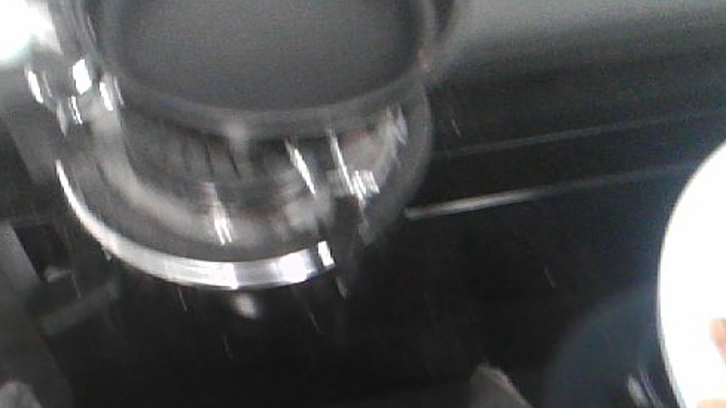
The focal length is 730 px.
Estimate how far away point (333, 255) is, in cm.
32.6
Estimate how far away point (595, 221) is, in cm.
33.8
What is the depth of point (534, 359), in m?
0.305
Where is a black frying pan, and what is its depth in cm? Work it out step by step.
Position in the image: (252, 45)
Edges: (81, 46), (441, 46)
Apparent size = 441 - 81 = 360 px
Real size ≈ 14.1 cm
Depth = focal length * real size / apparent size = 730 * 14.1 / 360 = 28.6 cm
